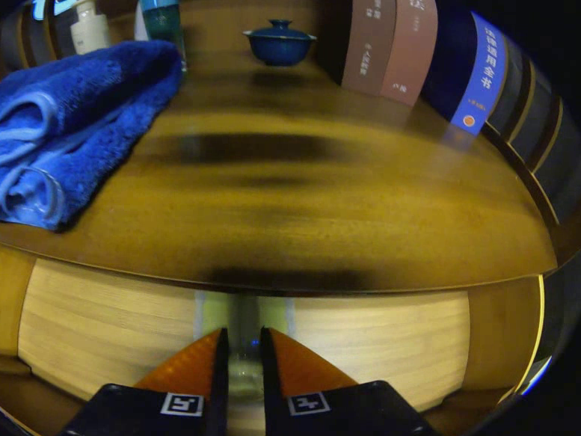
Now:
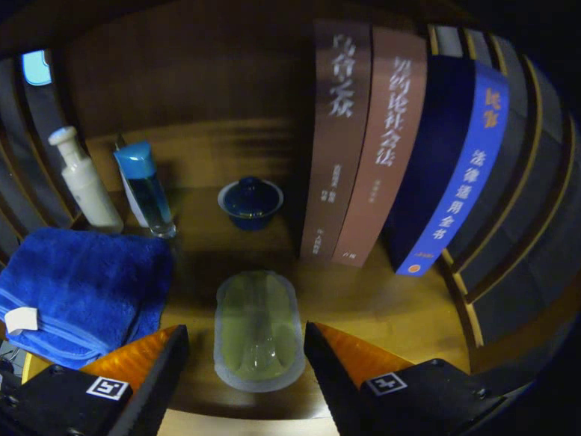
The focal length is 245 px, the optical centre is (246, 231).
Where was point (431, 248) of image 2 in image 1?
[482, 97]
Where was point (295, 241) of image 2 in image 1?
[335, 75]
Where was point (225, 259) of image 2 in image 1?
[248, 82]
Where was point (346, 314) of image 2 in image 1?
[413, 135]
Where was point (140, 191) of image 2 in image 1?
[156, 23]
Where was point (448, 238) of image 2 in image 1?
[492, 89]
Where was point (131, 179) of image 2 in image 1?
[151, 10]
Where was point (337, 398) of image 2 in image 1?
on the gripper
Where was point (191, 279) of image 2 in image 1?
[202, 95]
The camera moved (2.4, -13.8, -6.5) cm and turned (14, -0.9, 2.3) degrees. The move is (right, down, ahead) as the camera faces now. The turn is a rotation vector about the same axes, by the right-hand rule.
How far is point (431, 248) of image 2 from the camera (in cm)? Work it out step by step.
Match in image 1: (482, 97)
Lens distortion: too large to triangulate
Depth by eye: about 19.2 cm
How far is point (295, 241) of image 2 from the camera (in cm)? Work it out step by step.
Match in image 1: (335, 75)
Lens distortion: too large to triangulate
Depth by eye: about 28.6 cm
